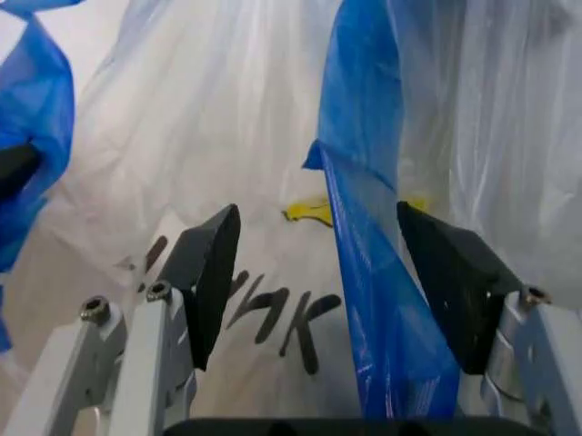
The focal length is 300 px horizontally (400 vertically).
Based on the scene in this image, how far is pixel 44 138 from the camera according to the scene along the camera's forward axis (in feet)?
0.38

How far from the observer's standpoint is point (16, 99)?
0.12m

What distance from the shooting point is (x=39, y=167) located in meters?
0.12

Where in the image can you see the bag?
(183, 126)
